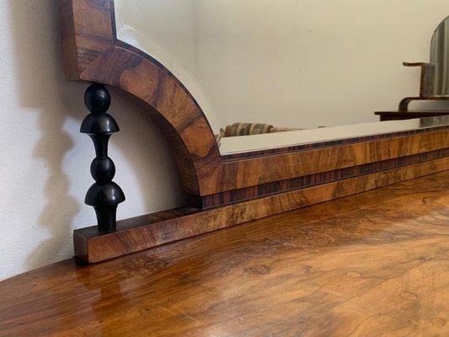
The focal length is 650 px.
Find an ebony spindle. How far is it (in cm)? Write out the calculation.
Position in the image: (101, 163)
Endpoints: (96, 84), (108, 229)
Span in the image = √((108 - 96)² + (229 - 84)²) = 145 px
Actual span ≈ 16.5 cm
Distance = focal length × actual span / span in the image = 650 × 16.5 / 145 = 74.0 cm
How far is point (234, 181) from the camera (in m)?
0.825
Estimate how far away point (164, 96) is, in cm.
76.2
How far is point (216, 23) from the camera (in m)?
0.935
